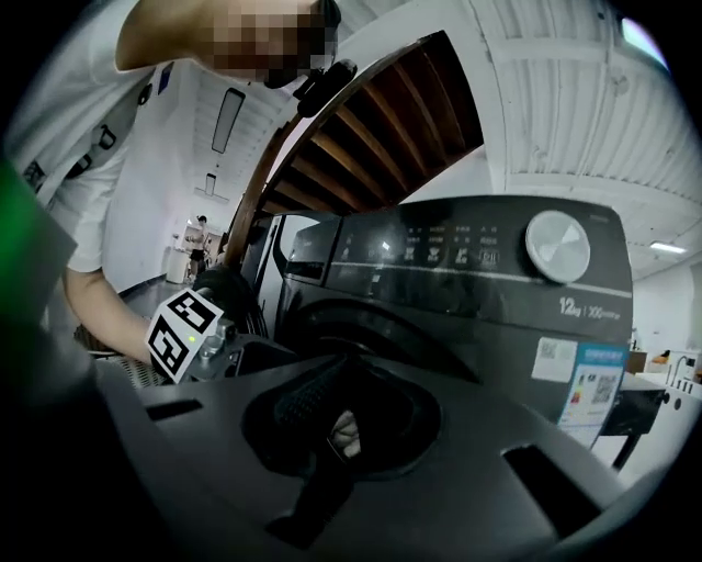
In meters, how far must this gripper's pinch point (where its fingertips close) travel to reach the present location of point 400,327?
0.085

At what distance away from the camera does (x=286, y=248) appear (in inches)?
27.45

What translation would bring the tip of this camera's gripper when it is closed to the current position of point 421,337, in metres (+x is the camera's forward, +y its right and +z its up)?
(0.042, 0.076, -0.009)

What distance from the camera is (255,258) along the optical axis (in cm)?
81.1

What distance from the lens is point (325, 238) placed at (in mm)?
290

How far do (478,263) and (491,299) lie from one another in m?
0.033

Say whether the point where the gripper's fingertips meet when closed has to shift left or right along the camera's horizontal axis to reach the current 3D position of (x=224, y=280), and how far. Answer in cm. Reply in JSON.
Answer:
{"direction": "left", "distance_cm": 33.1}

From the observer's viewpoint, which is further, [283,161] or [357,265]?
[283,161]

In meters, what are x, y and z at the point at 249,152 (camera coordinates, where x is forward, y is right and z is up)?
(2.048, -1.663, 2.013)

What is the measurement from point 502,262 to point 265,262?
0.827m

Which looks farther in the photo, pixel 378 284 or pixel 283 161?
pixel 283 161

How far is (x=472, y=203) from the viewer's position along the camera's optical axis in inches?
5.49

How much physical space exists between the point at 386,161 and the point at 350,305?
161.5 centimetres

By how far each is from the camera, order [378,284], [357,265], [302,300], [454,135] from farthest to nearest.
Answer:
[454,135] → [302,300] → [357,265] → [378,284]

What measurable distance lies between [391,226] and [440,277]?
0.090 meters

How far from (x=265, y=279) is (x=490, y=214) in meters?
0.788

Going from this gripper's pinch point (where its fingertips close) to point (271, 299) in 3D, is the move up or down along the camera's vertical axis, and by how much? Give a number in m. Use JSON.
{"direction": "down", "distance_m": 0.051}

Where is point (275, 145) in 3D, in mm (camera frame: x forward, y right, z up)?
(1404, -814, 1400)

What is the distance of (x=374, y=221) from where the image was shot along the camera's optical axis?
8.70 inches

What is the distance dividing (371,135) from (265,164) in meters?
1.095

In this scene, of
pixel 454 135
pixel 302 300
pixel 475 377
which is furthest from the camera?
pixel 454 135

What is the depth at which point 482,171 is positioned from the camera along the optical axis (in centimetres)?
123.3

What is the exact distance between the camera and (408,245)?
17.8 centimetres

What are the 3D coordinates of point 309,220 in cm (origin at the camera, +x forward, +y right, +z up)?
(69.5, -18.4, 24.4)

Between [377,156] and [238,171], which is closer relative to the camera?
[377,156]

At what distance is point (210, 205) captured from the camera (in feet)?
12.997

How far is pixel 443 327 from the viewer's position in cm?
13.5
